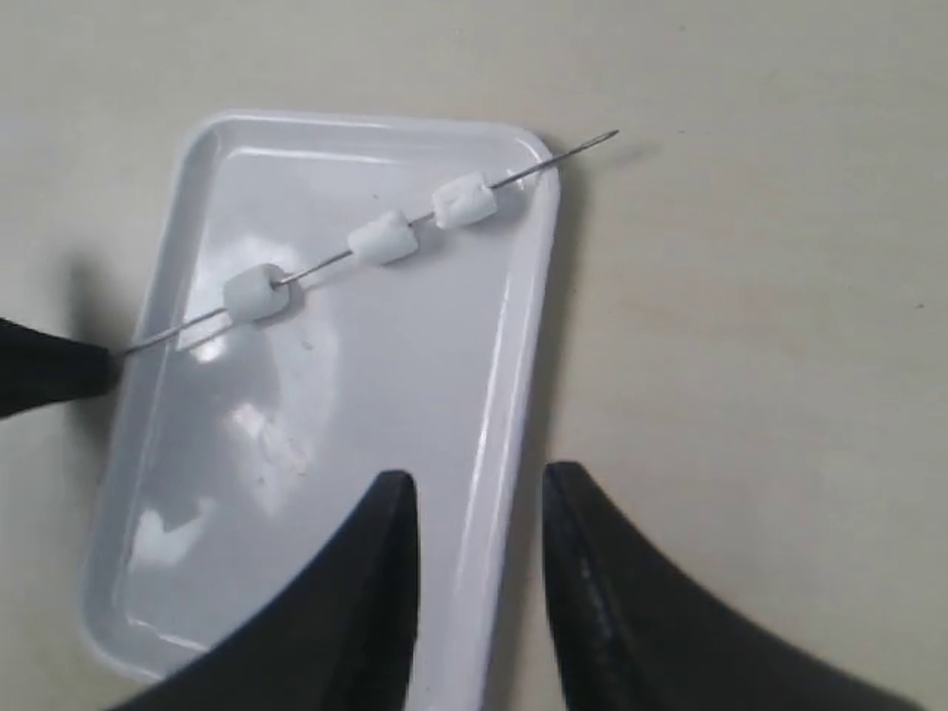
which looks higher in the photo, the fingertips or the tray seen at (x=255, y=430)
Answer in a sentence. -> In the photo, the tray seen at (x=255, y=430) appears higher than the fingertips.
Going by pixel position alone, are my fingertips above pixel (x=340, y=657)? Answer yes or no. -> Yes.
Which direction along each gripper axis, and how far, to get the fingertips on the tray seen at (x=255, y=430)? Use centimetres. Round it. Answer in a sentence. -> Move the gripper 10 centimetres left, 9 centimetres down and 19 centimetres forward.
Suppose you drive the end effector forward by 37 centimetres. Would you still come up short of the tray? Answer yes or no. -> no
